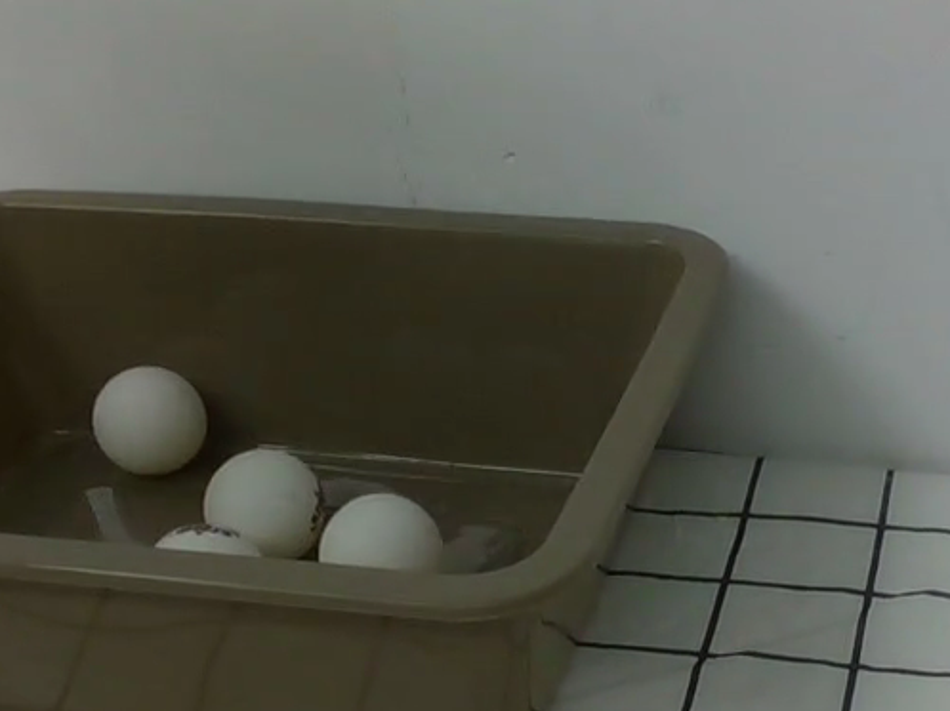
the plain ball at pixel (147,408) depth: 64 centimetres.
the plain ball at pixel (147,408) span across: 4 centimetres.
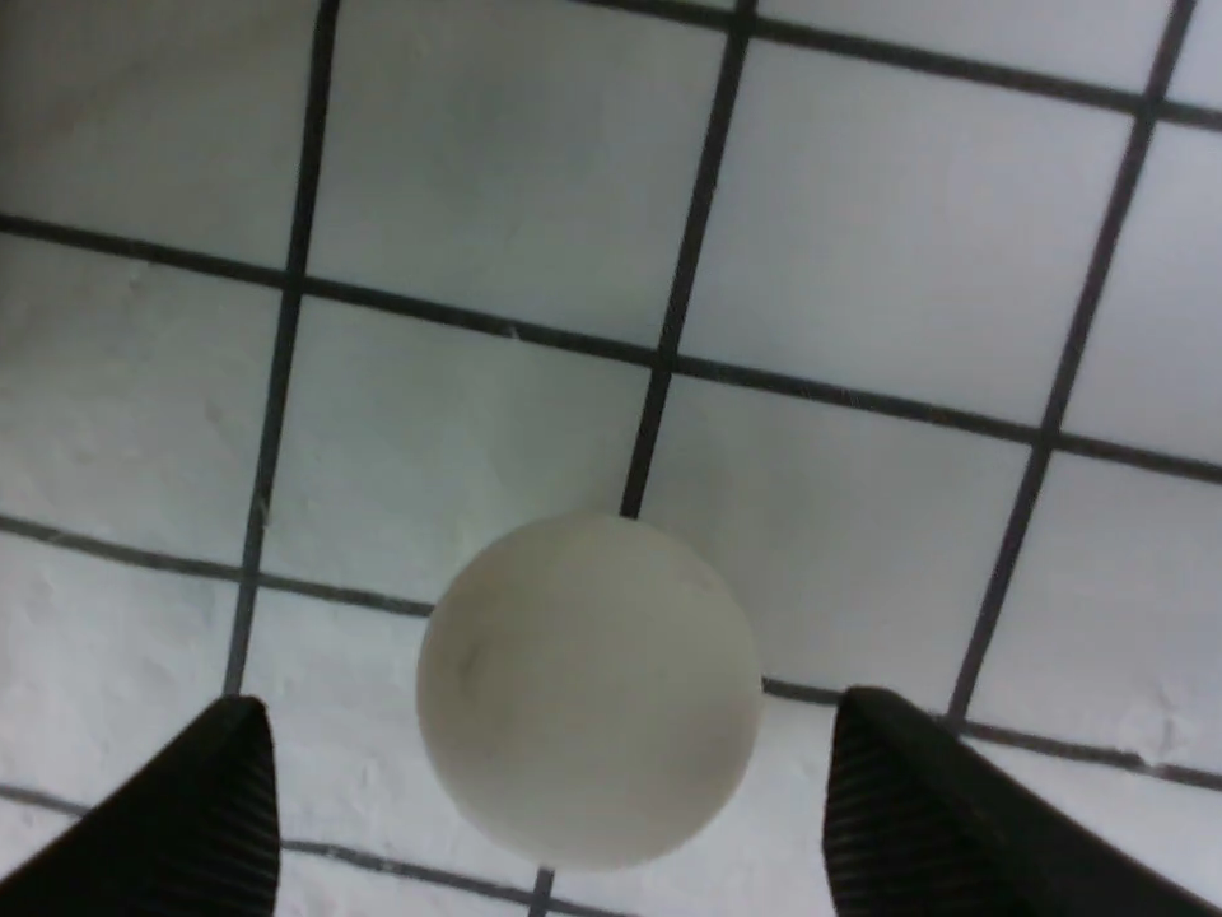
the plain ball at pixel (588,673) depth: 12 centimetres.
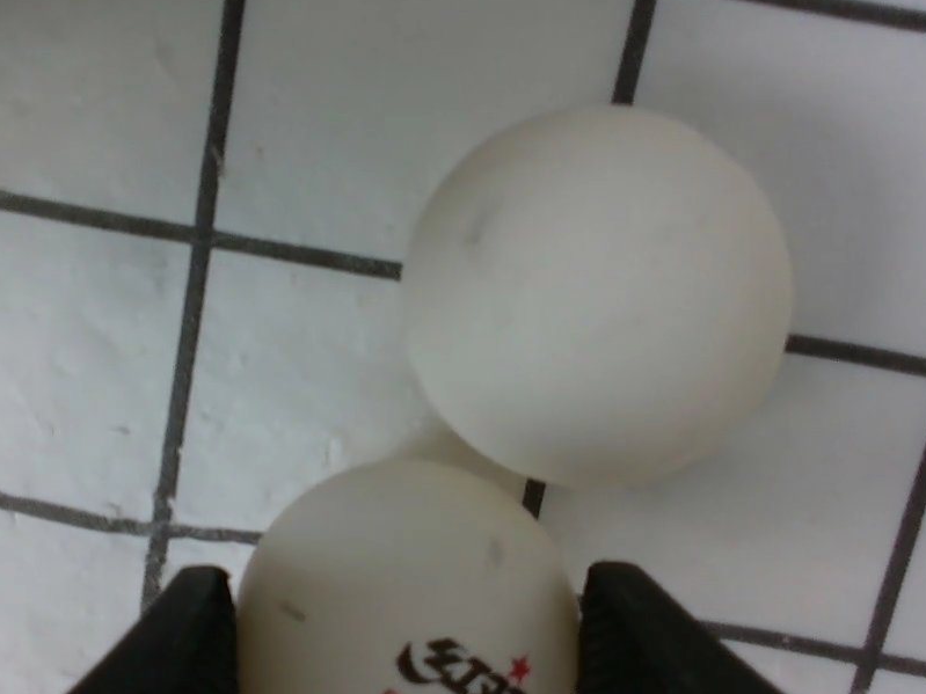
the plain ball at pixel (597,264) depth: 10 centimetres.
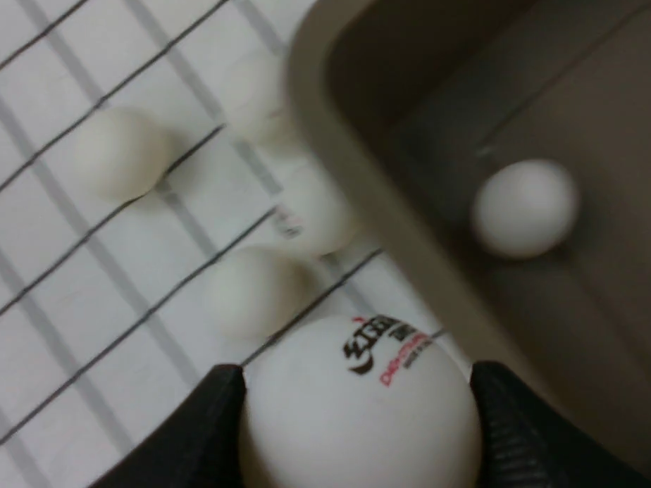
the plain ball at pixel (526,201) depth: 26 centimetres.
